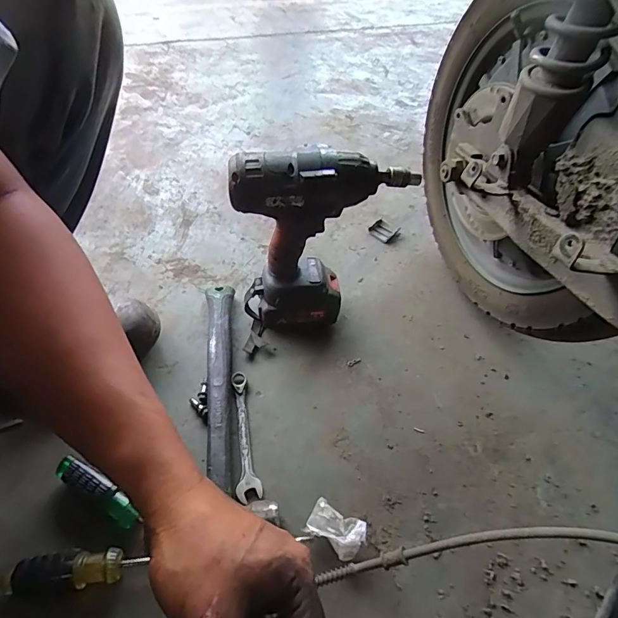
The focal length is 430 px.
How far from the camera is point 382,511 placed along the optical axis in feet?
1.588

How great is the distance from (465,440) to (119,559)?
1.349 ft

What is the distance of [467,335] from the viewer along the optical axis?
63.9 cm

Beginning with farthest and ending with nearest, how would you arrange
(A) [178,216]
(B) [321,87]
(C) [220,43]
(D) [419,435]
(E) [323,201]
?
(C) [220,43]
(B) [321,87]
(A) [178,216]
(D) [419,435]
(E) [323,201]

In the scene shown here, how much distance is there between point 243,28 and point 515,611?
150.4 cm

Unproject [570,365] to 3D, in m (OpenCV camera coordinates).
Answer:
(0.381, 0.082, 0.623)

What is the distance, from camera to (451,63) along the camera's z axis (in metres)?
0.597

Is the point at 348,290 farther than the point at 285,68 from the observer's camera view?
No

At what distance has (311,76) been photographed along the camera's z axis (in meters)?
1.135

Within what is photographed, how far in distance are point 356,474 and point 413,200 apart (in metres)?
0.535

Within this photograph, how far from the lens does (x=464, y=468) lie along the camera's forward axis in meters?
0.520

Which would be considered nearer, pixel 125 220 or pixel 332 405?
pixel 332 405

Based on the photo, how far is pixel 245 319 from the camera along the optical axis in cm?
63.0

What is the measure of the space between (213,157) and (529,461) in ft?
2.552

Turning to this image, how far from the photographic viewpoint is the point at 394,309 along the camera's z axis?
666mm

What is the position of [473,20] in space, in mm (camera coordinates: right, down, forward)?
(208, -365, 541)

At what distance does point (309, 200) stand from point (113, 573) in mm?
421

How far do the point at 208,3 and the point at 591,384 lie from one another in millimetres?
1537

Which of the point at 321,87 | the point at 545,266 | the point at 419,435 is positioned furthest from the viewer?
the point at 321,87

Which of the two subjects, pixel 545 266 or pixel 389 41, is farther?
pixel 389 41

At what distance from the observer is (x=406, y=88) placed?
112.0cm

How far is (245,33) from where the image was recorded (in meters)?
1.286

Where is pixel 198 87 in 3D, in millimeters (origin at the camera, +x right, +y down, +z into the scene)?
(-275, -550, 1064)
